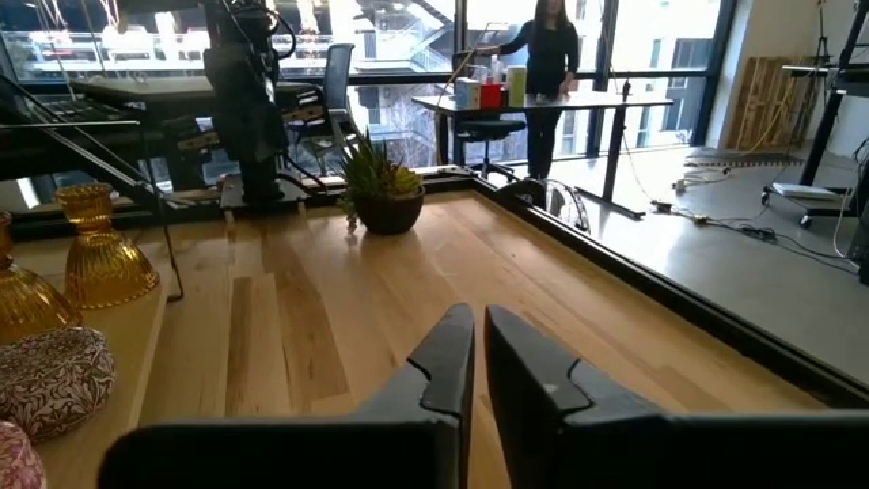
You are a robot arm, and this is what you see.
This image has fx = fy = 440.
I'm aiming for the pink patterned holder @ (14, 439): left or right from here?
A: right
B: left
B
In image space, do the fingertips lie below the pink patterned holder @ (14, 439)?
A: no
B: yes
A
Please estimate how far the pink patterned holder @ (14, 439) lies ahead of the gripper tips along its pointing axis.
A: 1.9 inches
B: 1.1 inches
A
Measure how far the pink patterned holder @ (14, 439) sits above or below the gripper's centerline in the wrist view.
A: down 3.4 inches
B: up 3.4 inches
A
